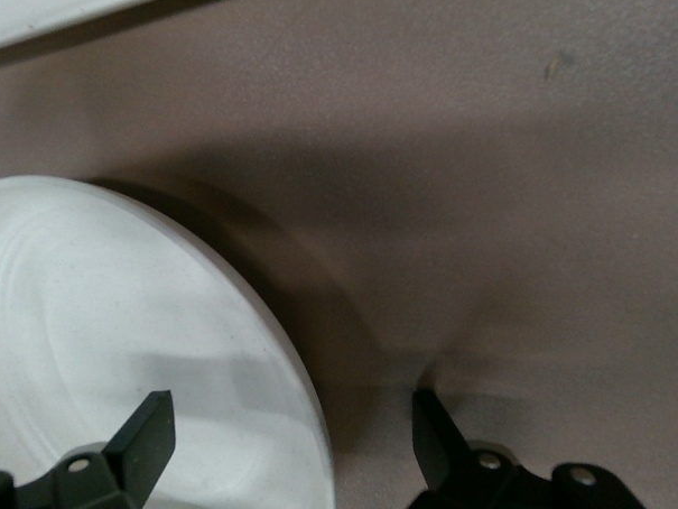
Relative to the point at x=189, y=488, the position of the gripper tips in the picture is higher.
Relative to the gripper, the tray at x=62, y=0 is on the left.
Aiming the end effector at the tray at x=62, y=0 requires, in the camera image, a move up.
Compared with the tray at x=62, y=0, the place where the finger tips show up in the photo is lower.
